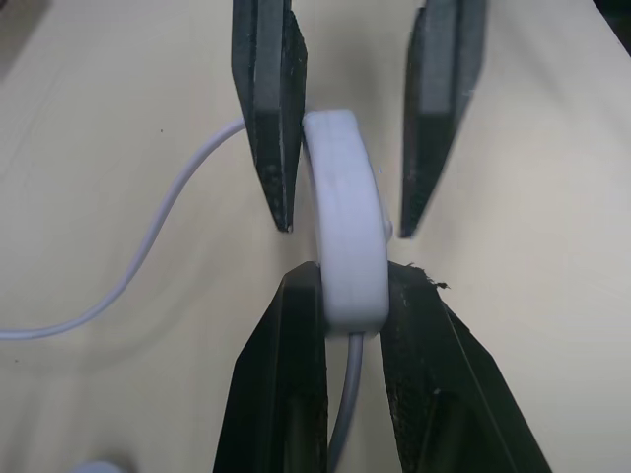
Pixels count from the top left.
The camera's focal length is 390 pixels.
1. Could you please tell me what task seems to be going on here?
A white piece attached to a thin cable seems to be being handled with dark gripper fingers.
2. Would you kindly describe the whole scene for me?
A long white plastic piece with a thin pale cable is held between dark gripper fingers at the bottom of the view. Another pair of dark, pointed fingers reaches in from the top. Behind them is a plain, pale surface, with part of a rounded white object at the lower left edge.
3. What's the distance from my viewpoint to the surface at column 56, row 95?
About 301mm.
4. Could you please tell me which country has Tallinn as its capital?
Estonia
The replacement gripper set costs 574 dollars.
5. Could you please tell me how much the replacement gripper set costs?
574 dollars
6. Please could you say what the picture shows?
It shows a close-up of dark gripper fingers around a white plastic piece on a thin cable, above a pale surface.
